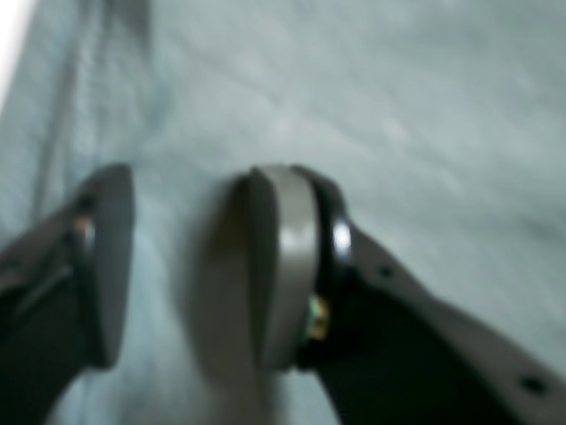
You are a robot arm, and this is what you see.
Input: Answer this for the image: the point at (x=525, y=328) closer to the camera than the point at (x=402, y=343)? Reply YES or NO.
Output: NO
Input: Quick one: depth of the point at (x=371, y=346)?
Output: 8.6 centimeters
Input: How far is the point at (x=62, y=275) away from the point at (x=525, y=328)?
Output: 11.7 centimeters
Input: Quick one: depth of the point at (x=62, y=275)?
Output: 8.0 centimeters
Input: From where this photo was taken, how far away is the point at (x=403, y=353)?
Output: 7.8 centimeters
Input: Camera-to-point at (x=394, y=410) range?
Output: 8.0 centimeters
